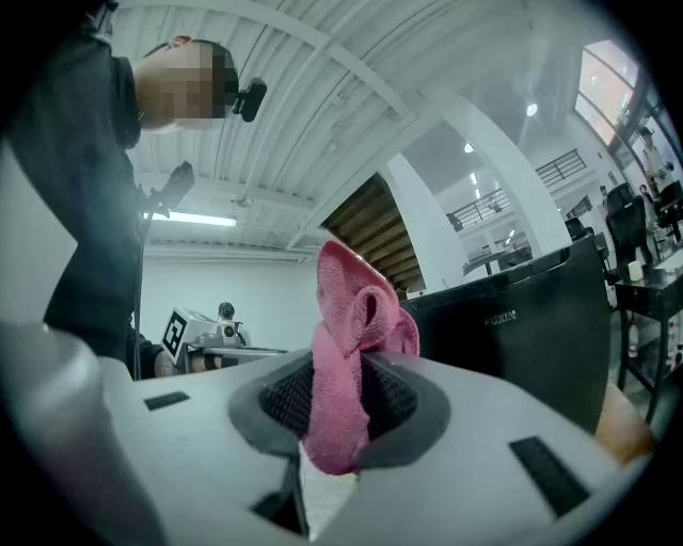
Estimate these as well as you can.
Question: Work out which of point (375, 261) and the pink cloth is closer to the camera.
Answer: the pink cloth

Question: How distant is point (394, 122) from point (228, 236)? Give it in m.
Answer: 3.00 m

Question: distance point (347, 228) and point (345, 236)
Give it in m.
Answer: 0.20 m

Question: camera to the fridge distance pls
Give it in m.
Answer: no fridge in this image

